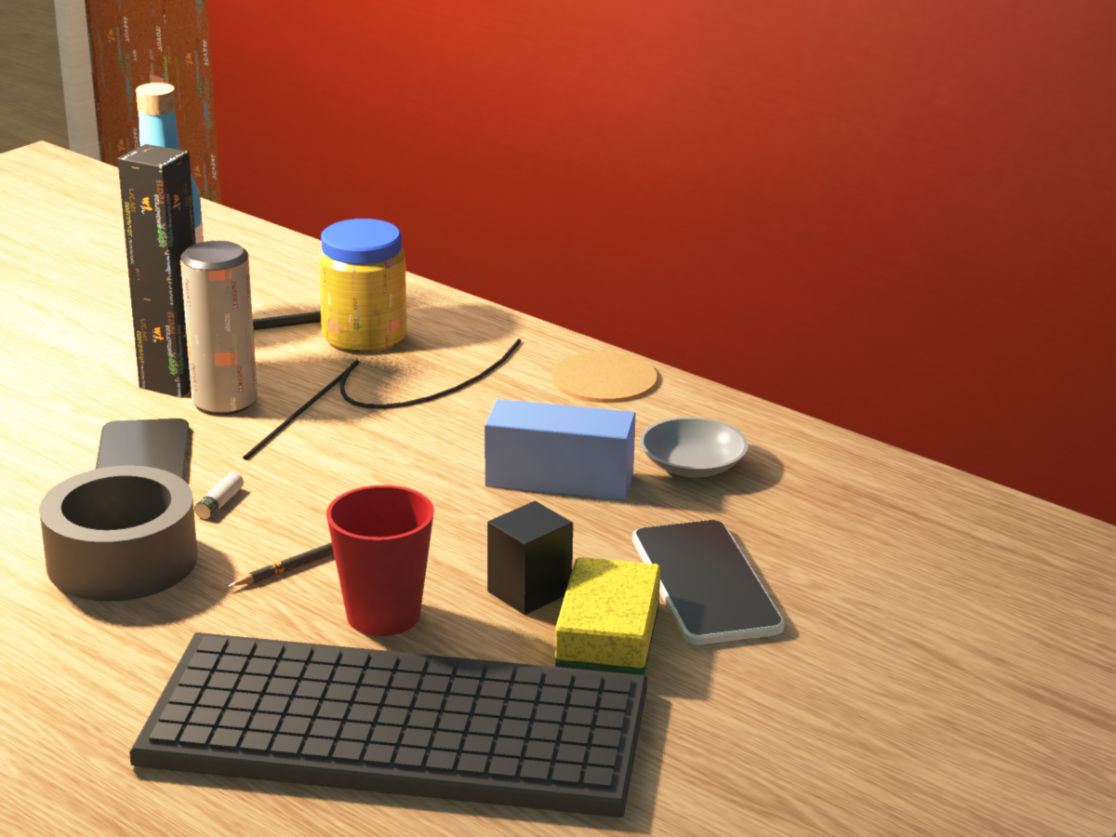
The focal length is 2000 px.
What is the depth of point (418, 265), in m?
2.248
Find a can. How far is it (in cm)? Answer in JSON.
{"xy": [219, 326], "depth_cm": 157.8}
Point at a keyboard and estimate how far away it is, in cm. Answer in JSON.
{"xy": [398, 724], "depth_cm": 122.7}
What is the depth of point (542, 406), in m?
1.523
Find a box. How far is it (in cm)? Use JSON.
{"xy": [158, 261], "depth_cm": 159.0}
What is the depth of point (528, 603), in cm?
136.4
